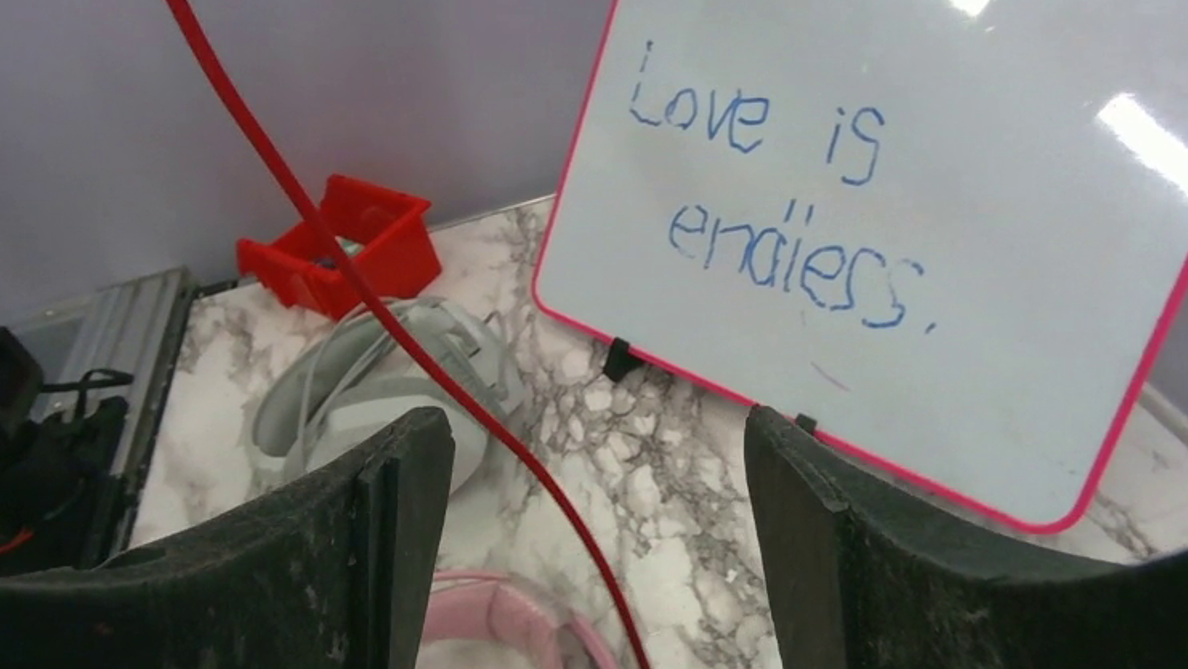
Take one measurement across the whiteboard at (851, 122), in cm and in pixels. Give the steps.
True size ≈ 42.2 cm
Edge pixels: (611, 13), (1187, 276)
Size in pixels = √((1187 − 611)² + (276 − 13)²) = 633 px
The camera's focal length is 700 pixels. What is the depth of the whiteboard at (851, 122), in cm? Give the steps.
Depth = focal length × true size / size in pixels = 700 × 42.2 / 633 = 46.7 cm
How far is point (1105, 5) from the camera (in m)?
0.37
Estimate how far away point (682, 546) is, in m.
0.44
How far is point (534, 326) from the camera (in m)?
0.61
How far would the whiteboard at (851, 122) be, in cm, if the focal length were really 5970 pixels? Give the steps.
Depth = focal length × true size / size in pixels = 5970 × 42.2 / 633 = 398.0 cm
